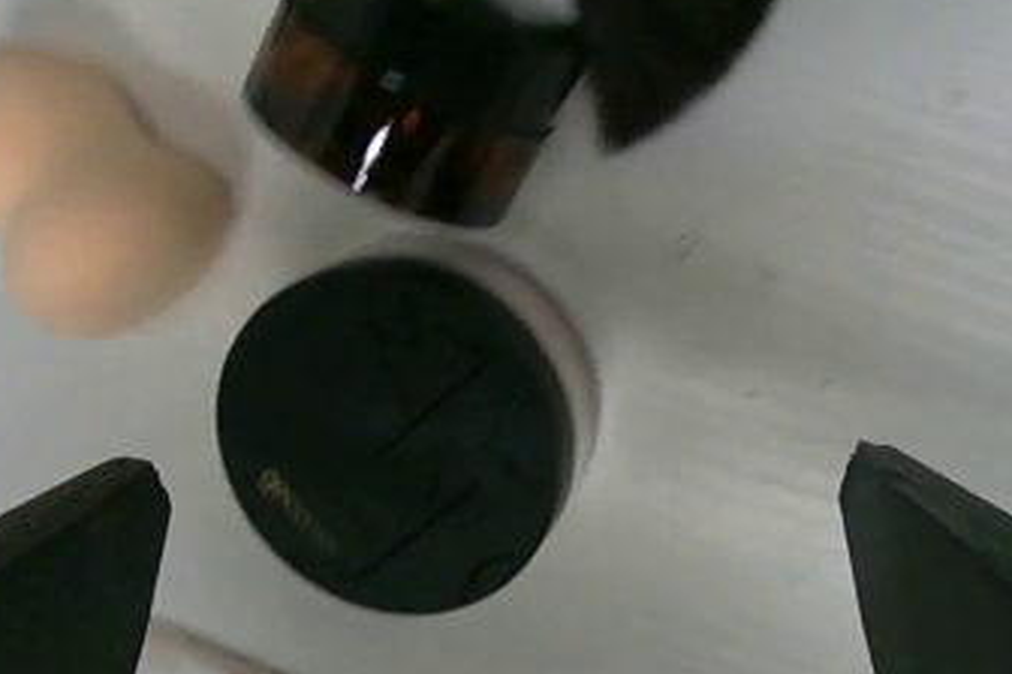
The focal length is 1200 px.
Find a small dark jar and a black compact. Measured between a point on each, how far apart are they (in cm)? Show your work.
Small dark jar: at (411, 70), depth ≈ 16.7 cm
Black compact: at (393, 434), depth ≈ 19.6 cm
Offset across the image ≈ 5.4 cm
Depth offset = 19.6 - 16.7 = 2.9 cm
Straight-line distance = sqrt(offset across the image^2 + depth offset^2) = sqrt(5.4^2 + 2.9^2) = 6.1 cm
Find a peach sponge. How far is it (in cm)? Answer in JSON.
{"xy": [73, 185], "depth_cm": 19.8}
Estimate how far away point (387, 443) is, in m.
0.196
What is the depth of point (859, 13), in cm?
18.5
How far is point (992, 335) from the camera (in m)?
0.192
